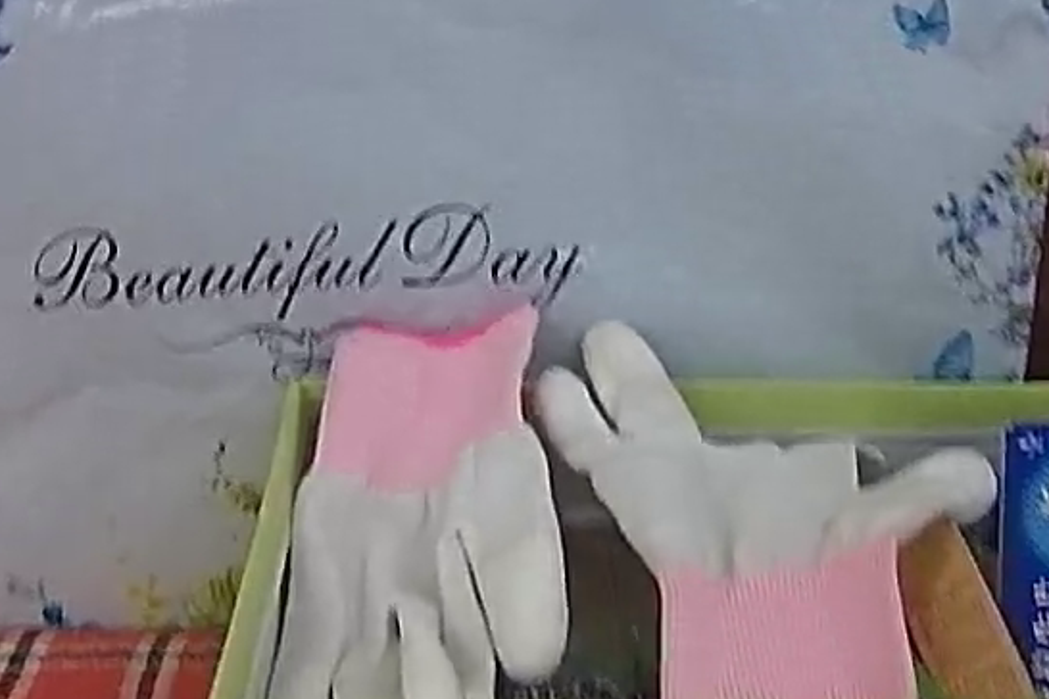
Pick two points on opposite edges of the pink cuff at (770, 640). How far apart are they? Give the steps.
Real size ~ 6.1 cm
Opposite edges: (662, 653), (904, 626)
Apparent size = sqrt((904 - 662)**2 + (653 - 626)**2) = 244 px
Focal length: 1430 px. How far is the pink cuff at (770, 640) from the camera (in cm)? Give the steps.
Depth = focal length * real size / apparent size = 1430 * 6.1 / 244 = 35.8 cm
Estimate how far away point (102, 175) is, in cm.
41.0
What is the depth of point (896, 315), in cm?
47.1
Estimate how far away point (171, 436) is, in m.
0.457
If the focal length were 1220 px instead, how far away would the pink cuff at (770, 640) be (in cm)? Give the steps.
Depth = focal length * real size / apparent size = 1220 * 6.1 / 244 = 30.5 cm
